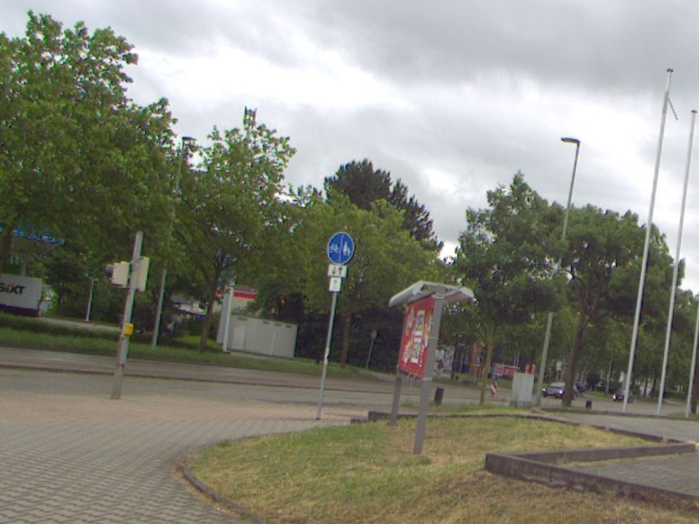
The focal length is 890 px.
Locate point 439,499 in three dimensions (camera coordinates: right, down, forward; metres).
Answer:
(0.65, 1.69, 6.47)

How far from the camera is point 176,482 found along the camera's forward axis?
8.19m

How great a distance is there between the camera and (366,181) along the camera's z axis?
76548 millimetres

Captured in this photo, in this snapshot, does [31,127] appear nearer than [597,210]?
Yes

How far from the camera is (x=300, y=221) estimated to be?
163ft

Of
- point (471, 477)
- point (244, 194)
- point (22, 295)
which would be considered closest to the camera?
point (471, 477)

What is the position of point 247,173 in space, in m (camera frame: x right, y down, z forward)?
(-4.96, -4.25, 48.41)

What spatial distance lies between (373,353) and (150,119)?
1545 inches

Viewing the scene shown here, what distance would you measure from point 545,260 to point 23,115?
18752 millimetres

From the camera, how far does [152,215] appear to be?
39.2 meters

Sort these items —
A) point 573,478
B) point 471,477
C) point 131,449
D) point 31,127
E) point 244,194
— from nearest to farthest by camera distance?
point 573,478 → point 471,477 → point 131,449 → point 31,127 → point 244,194

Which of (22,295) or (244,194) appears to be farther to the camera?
(22,295)

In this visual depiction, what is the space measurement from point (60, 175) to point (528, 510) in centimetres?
3066

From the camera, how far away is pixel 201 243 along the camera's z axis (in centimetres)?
4666

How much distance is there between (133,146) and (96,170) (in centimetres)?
220

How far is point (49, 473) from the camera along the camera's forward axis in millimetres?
8136

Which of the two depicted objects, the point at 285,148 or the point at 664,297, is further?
the point at 285,148

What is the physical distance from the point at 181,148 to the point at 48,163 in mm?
11704

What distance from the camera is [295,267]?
53253mm

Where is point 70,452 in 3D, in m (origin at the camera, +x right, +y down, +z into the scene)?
(-2.76, 1.88, 9.56)

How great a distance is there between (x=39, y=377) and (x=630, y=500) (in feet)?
63.5

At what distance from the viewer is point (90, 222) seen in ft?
117

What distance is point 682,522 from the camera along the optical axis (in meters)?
5.45
